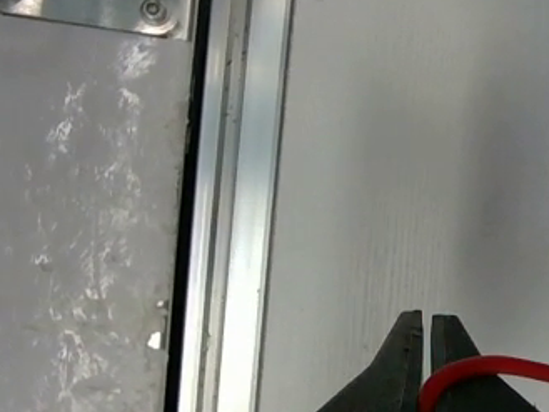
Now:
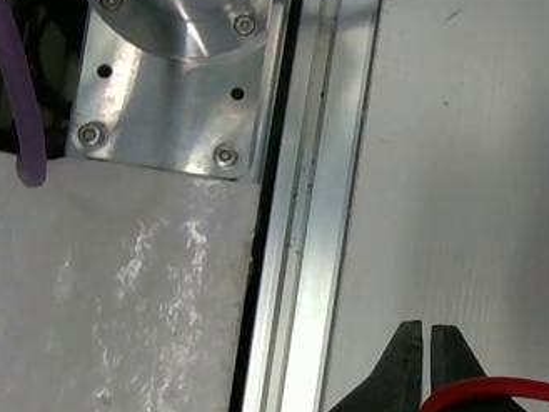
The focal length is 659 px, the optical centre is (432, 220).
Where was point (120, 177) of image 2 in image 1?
[41, 33]
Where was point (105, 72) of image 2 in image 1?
out of view
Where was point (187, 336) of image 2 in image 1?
[126, 199]
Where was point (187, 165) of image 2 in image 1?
[113, 22]
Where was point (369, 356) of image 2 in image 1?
[314, 216]
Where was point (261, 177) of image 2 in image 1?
[193, 36]
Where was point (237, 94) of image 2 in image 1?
out of view
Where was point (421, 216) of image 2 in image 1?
[359, 75]
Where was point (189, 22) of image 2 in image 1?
out of view
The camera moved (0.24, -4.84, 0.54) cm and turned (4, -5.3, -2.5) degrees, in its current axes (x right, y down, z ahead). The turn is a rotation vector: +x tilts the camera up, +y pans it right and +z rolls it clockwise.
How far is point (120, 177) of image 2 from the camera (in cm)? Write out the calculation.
In image 1: (41, 33)
Lens distortion: small
Without the rotation = (41, 33) rotated by (-4, 5.3, 2.5) degrees = (132, 75)
Parallax in y = 75 − 177 = -102 px
Pixels from centre = 75 − 220 = -145 px
Depth = (focal length × move down − pixels from centre × move ahead) / parallax = (659 × (-4.84) − (-145) × 0.54) / (-102) = (-3189.56 − (-78.3)) / (-102) = -3111.26 / (-102) = 30.5 cm
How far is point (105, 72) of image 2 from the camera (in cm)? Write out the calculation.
In image 1: out of view, so can't triangulate
Estimated depth ≈ 29.4 cm
